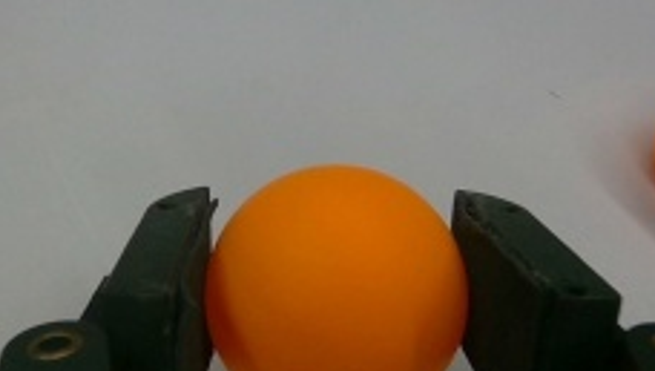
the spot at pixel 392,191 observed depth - 9.0 centimetres
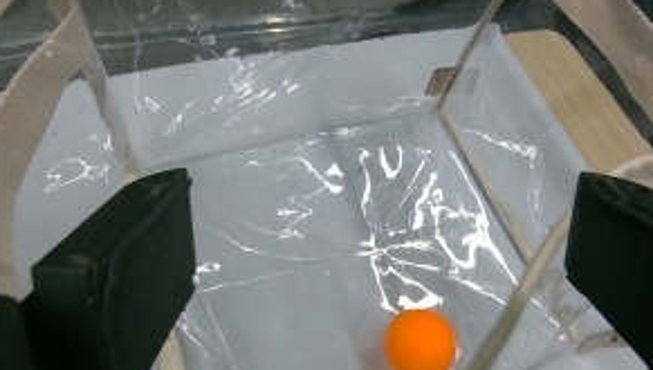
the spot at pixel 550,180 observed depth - 37.7 centimetres
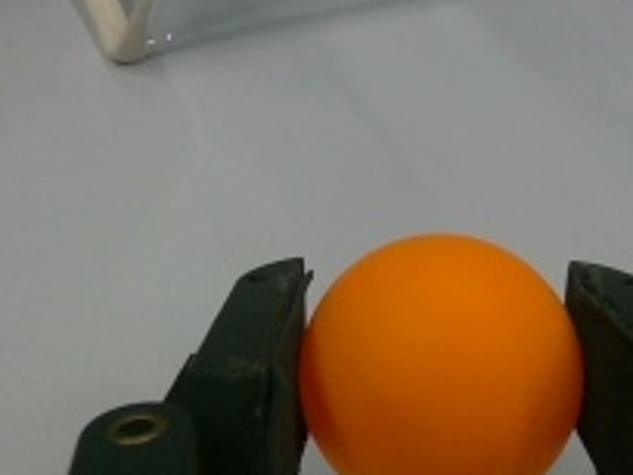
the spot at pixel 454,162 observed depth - 20.9 centimetres
